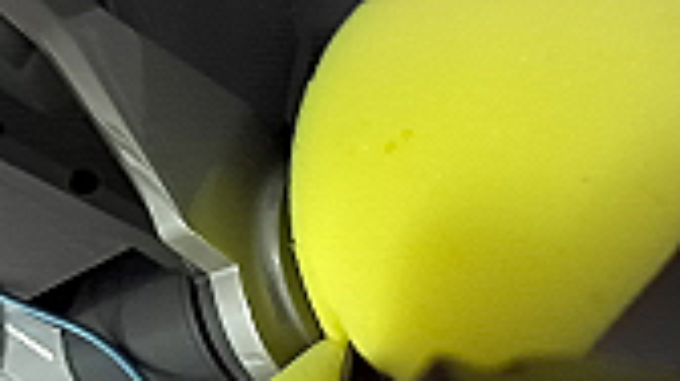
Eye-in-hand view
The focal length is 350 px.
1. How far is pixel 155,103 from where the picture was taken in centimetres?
Relative to the camera, pixel 155,103 sits at a depth of 13.4 cm.
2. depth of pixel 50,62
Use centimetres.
Along the camera's viewing axis, pixel 50,62 is 12.7 cm out.
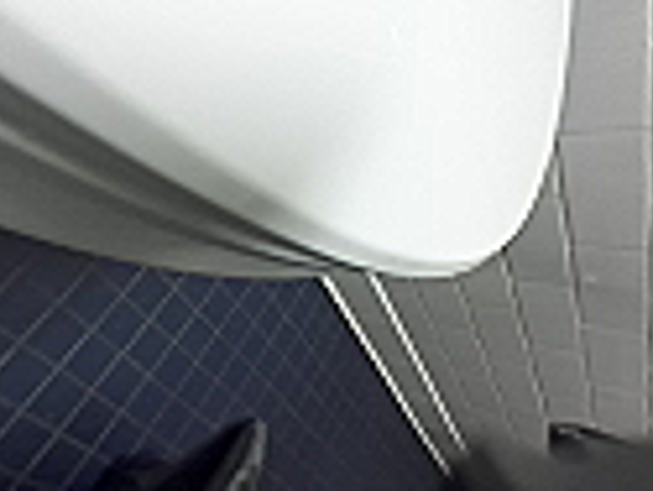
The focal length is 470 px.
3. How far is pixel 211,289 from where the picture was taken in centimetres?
Relative to the camera, pixel 211,289 sits at a depth of 65.7 cm.
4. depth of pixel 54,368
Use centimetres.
Along the camera's viewing axis, pixel 54,368 is 49.5 cm out.
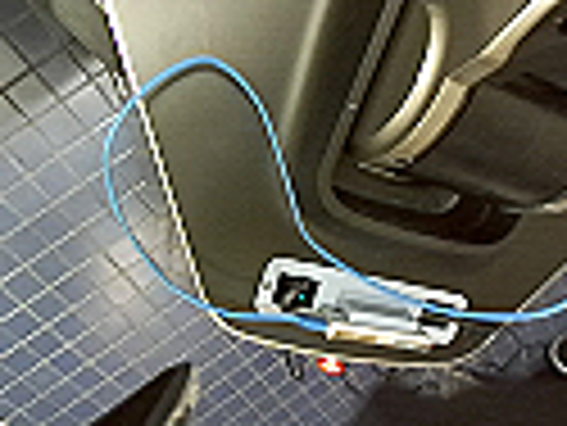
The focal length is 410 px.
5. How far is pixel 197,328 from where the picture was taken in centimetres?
Relative to the camera, pixel 197,328 sits at a depth of 75.8 cm.
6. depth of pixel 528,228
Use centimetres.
Along the camera's viewing axis, pixel 528,228 is 43.0 cm out.
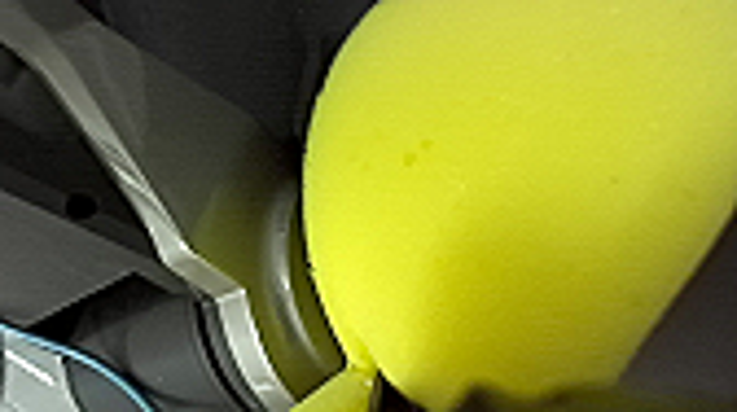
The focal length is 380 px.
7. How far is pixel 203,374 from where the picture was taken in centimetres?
Relative to the camera, pixel 203,374 sits at a depth of 14.6 cm.
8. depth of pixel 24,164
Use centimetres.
Along the camera's viewing axis, pixel 24,164 is 11.8 cm out.
